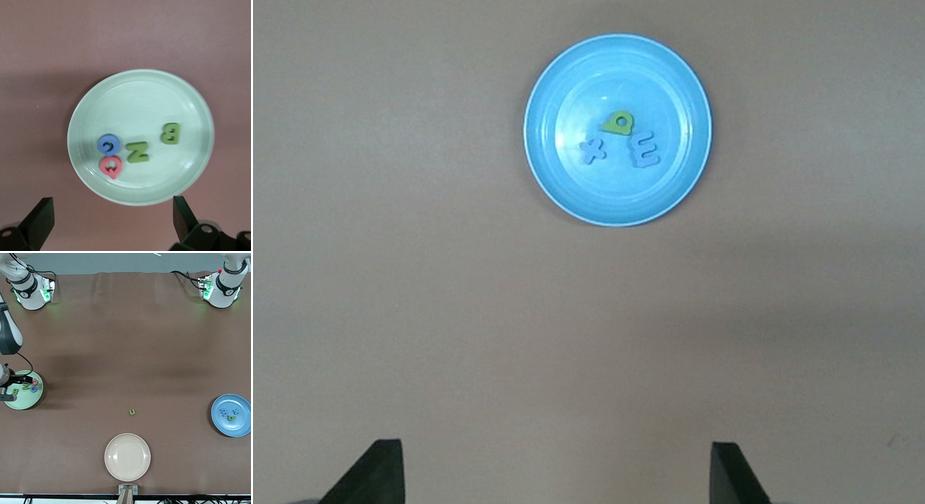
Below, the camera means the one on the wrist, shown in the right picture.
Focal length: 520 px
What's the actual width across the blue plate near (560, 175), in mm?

About 199 millimetres

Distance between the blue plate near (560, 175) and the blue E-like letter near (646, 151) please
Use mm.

About 97 millimetres

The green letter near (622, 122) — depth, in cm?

About 56.4 centimetres

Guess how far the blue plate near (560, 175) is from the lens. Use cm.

About 57.1 centimetres

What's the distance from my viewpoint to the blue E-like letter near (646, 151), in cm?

About 56.7 centimetres

